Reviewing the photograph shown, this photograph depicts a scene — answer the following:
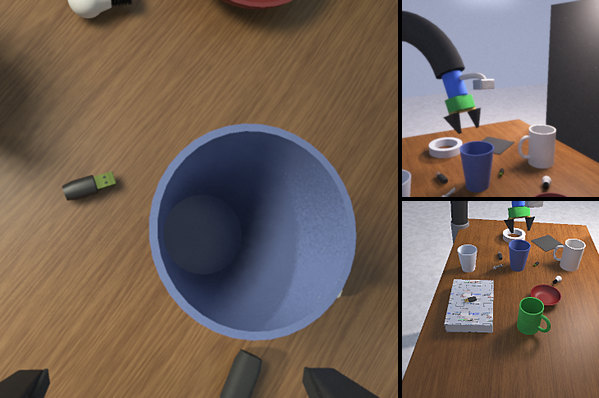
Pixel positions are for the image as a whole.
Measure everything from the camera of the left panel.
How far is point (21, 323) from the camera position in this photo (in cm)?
20.5

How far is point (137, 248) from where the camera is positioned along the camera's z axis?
0.736ft

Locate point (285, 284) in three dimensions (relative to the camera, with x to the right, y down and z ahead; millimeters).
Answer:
(40, 39, 165)

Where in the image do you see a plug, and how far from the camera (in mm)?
[88,185], 211 mm

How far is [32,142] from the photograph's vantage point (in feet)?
0.718

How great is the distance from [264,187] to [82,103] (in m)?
0.130

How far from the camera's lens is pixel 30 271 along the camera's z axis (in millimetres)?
210

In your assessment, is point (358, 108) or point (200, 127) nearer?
point (200, 127)

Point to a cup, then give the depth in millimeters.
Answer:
[252, 231], 220 millimeters

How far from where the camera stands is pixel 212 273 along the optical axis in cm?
22.6

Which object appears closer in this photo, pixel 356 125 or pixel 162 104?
pixel 162 104

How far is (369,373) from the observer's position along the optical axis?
9.66 inches

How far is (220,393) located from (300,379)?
54 mm

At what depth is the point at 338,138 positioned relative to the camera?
0.860 feet

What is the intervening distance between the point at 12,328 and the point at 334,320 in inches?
8.09

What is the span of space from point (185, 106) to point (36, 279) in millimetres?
146

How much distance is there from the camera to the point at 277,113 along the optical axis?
25.5 cm

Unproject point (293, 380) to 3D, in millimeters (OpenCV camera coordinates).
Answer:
(61, 117, 234)
